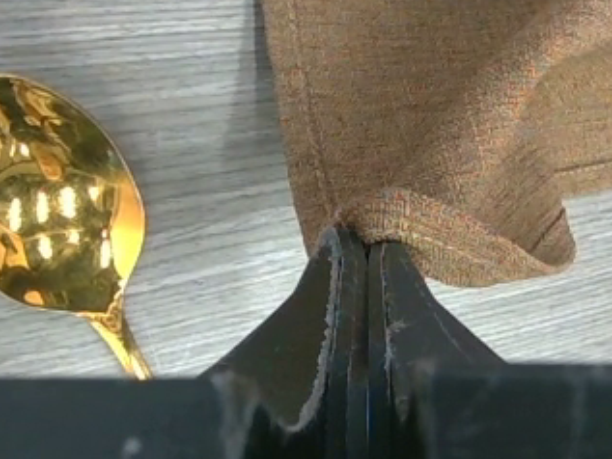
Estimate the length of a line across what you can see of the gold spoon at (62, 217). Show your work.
True size ≈ 4.2 cm
Opposite edges: (12, 297), (109, 142)
Apparent size = √((109 - 12)² + (297 - 142)²) = 183 px
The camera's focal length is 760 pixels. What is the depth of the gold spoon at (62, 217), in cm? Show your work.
Distance from the camera = focal length · true size / apparent size = 760 · 4.2 / 183 = 17.4 cm
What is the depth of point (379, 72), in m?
0.22
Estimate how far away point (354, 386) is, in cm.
8.1
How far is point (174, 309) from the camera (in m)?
0.21
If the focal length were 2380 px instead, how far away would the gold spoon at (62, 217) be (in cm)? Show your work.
Distance from the camera = focal length · true size / apparent size = 2380 · 4.2 / 183 = 54.6 cm
